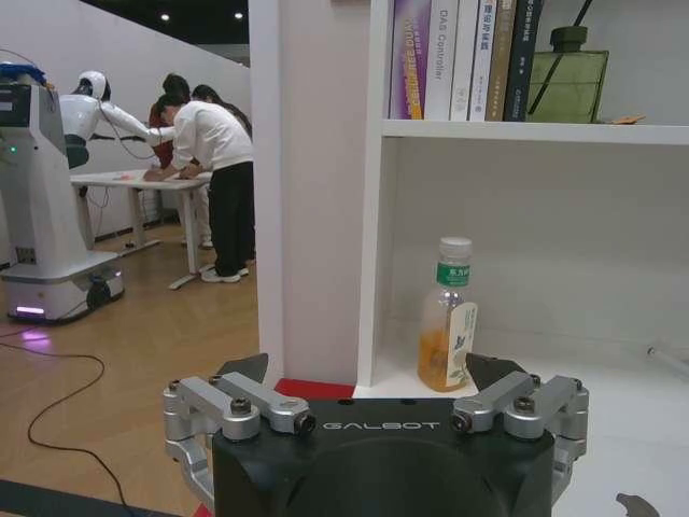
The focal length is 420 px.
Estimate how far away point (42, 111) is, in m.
2.180
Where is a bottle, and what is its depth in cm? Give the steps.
Location: (448, 323)
Opposite edges: (423, 311), (476, 317)
Size in the image = √((476 − 423)² + (317 − 311)²) = 53 px
Actual size ≈ 6.8 cm
Depth = focal length × actual size / size in the image = 420 × 6.8 / 53 = 53.9 cm
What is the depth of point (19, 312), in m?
2.401
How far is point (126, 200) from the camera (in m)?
4.461
